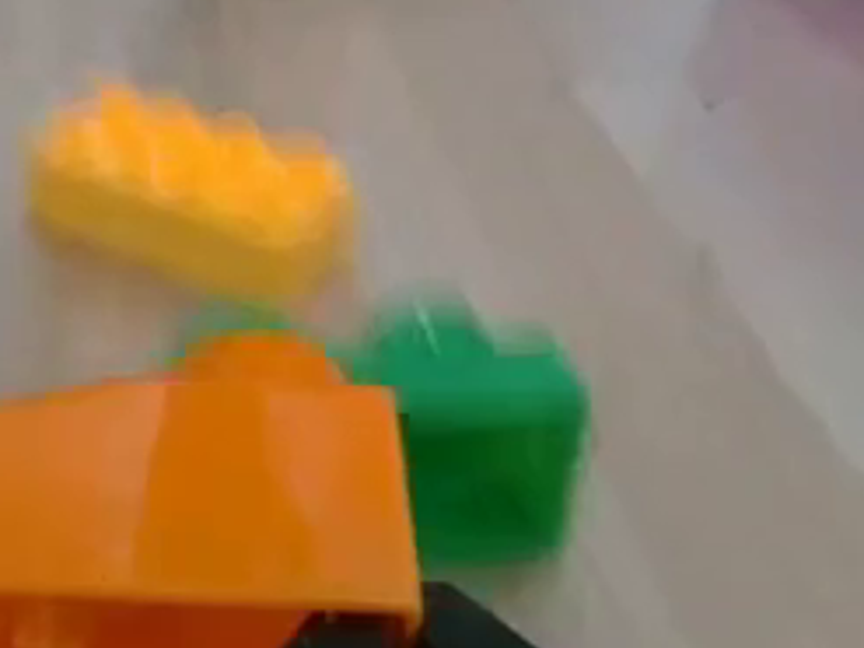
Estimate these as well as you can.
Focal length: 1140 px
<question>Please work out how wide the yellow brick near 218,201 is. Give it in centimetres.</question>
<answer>3.4 centimetres</answer>
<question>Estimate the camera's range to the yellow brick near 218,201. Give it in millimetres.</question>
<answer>224 millimetres</answer>
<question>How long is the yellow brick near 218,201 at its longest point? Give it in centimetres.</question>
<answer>6.7 centimetres</answer>
